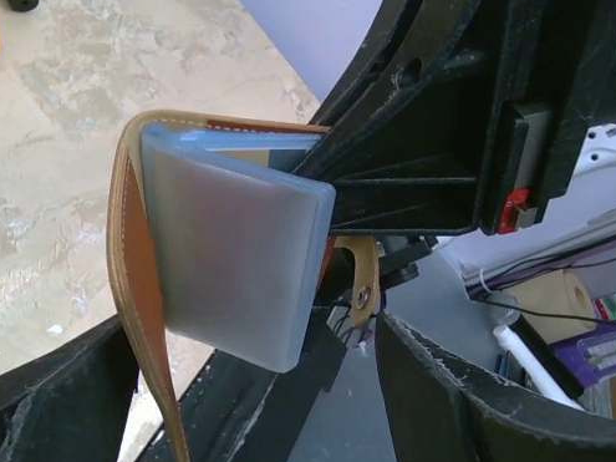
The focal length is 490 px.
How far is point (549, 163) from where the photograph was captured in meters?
0.153

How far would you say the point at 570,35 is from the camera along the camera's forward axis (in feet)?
0.421

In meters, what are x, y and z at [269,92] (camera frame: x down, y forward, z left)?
(-0.186, 0.657, 0.053)

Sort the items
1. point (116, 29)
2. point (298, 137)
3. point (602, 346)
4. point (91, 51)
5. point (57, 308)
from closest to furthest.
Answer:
point (298, 137) < point (57, 308) < point (91, 51) < point (116, 29) < point (602, 346)

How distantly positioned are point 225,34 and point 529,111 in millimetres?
574

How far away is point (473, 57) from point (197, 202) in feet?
0.287

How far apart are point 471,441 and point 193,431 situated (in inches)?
13.67

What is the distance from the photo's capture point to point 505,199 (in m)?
0.163

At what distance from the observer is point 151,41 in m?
0.535

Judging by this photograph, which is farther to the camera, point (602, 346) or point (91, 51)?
point (602, 346)

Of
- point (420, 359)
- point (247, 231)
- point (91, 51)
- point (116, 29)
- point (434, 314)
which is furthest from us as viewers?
point (434, 314)

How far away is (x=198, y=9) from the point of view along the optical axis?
0.623m

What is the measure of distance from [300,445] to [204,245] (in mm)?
357

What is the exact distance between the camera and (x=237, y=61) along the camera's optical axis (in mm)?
634

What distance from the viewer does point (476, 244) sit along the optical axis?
79.8 centimetres

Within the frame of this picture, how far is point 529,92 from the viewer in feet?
0.475

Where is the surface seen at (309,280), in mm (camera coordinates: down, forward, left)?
(14, 141, 0)

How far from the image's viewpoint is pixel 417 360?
105mm

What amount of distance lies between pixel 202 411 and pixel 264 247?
0.986 feet

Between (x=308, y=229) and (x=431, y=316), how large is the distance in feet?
1.964

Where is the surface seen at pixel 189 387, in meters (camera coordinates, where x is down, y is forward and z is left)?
(0.130, 0.395, 0.099)

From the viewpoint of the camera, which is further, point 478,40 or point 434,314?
point 434,314

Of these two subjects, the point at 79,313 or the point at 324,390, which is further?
the point at 324,390
